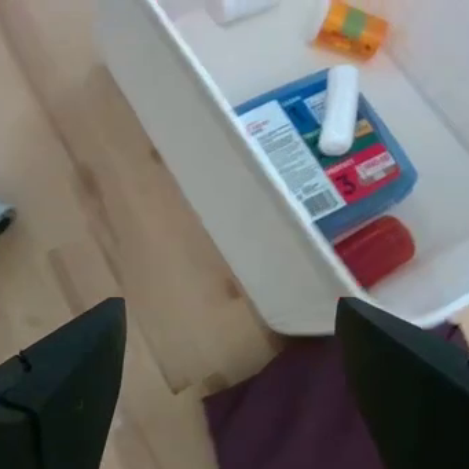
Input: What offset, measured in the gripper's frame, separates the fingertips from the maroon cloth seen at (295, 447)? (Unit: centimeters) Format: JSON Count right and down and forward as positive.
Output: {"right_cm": 5.1, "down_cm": 16.7, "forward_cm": 13.0}
